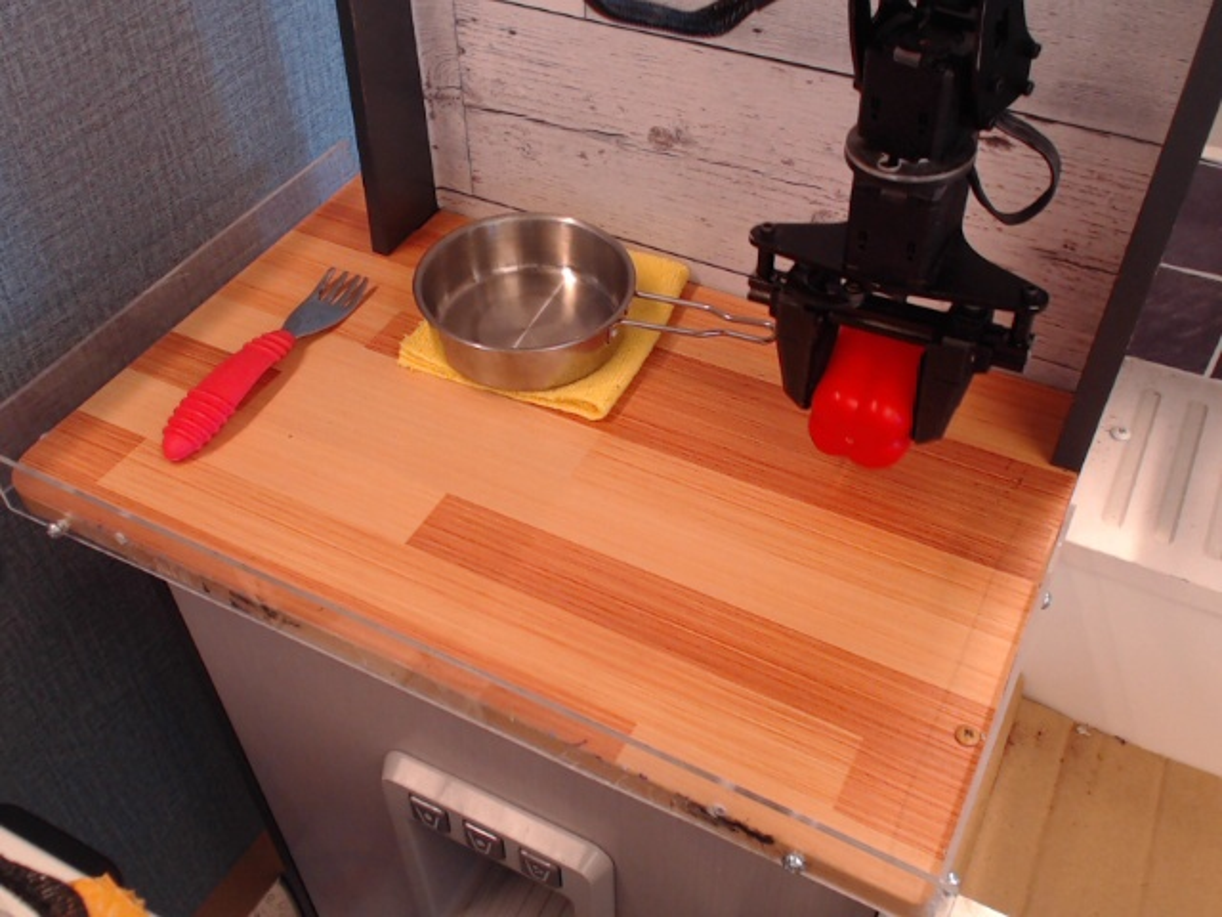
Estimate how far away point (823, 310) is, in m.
0.418
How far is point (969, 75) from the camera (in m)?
0.340
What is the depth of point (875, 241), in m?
0.381
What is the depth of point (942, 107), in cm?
33.9
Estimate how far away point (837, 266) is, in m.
0.396
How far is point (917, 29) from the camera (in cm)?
34.6
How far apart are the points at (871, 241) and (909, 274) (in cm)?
1.7
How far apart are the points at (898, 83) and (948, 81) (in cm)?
1.6
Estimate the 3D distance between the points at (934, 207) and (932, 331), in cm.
5.2
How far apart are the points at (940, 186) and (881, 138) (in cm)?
2.3
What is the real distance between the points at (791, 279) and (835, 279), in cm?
1.9
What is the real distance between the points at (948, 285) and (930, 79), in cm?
7.6
